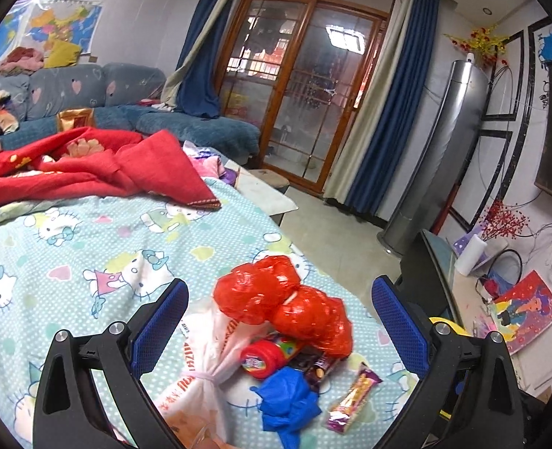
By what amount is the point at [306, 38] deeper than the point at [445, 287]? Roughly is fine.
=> About 4 feet.
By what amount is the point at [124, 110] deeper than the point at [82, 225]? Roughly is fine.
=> About 4 feet.
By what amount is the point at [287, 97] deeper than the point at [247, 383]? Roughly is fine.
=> About 7 feet.
